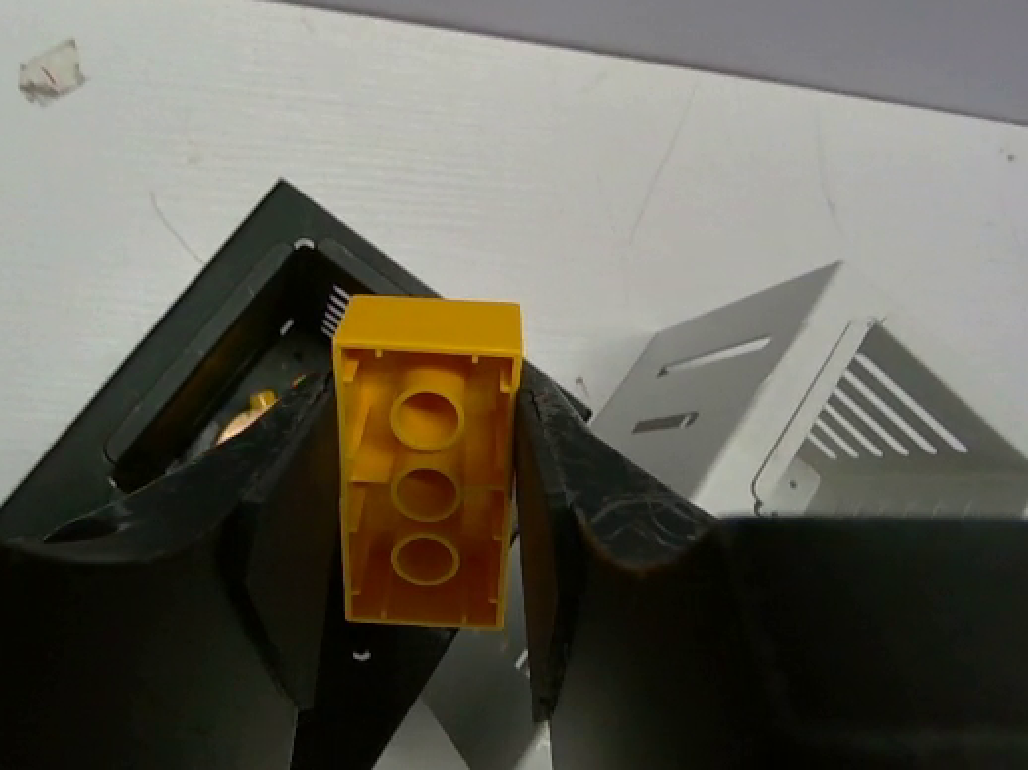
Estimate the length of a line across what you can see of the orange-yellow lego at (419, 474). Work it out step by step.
Actual span ≈ 6.1 cm
Endpoints: (411, 624), (430, 301)
Span in pixels = √((430 − 411)² + (624 − 301)²) = 324 px
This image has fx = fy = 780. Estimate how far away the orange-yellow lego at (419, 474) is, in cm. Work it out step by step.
Depth = focal length × actual span / span in pixels = 780 × 6.1 / 324 = 14.7 cm
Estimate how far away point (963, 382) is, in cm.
24.5
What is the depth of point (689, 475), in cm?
22.8
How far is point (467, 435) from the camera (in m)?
0.138
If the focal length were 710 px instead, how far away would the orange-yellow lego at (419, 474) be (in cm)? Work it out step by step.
Depth = focal length × actual span / span in pixels = 710 × 6.1 / 324 = 13.4 cm
